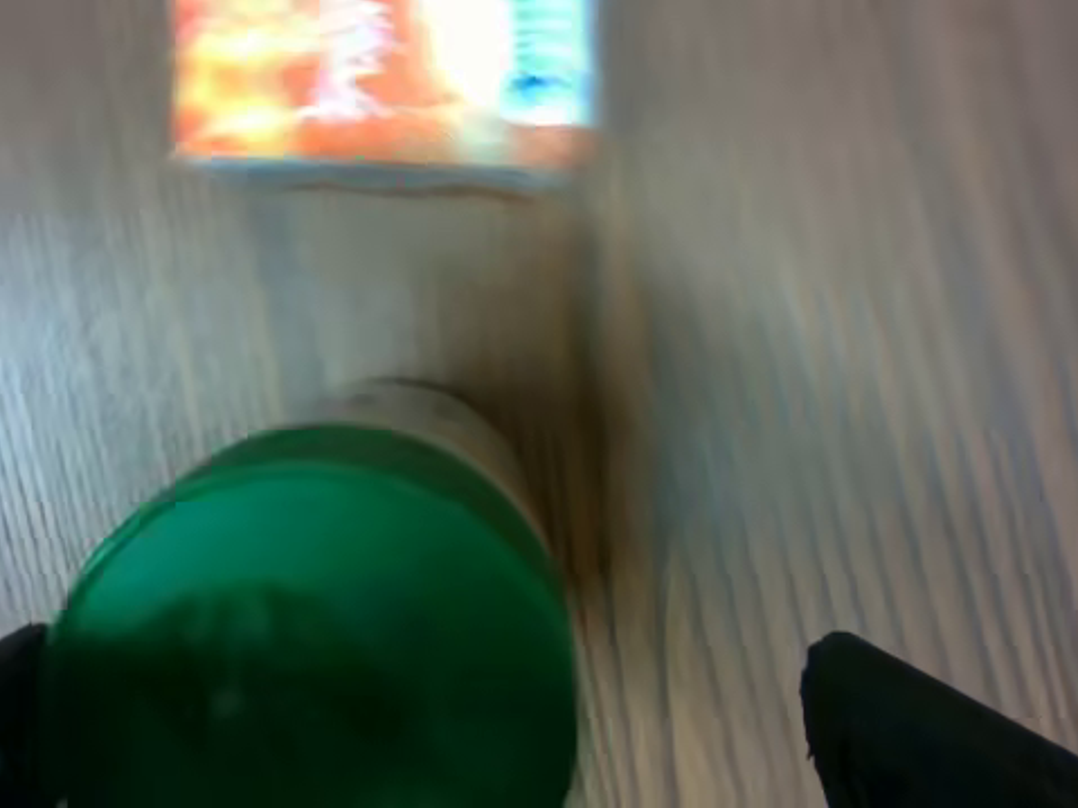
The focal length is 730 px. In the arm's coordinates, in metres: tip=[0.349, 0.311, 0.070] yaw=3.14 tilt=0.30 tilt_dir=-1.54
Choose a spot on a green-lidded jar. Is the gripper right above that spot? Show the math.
Green-lidded jar: at (311, 653)
Where the gripper would land: (455, 667)
Gap right in the image ~ -0.015 m
Gap up in the image ~ 0.010 m
Image right, in the arm's axes = (cos(yaw), sin(yaw)) = (cos(3.14), sin(3.14)) = (-1.000, 0.002)
Image up, in the arm's axes = (-sin(yaw), cos(yaw)) = (-0.002, -1.000)
Move = gap right * image right + gap up * image up = -0.015 * (-1.000, 0.002) + 0.010 * (-0.002, -1.000) = (0.015, -0.010) m
Target = tip + move = (0.349, 0.311) + (0.015, -0.010) = (0.364, 0.301) m
Length of the move = sqrt(0.015**2 + (-0.010)**2) = 0.018 m
Lined up (within 0.02 m)? 0.018 < 0.02, so yes
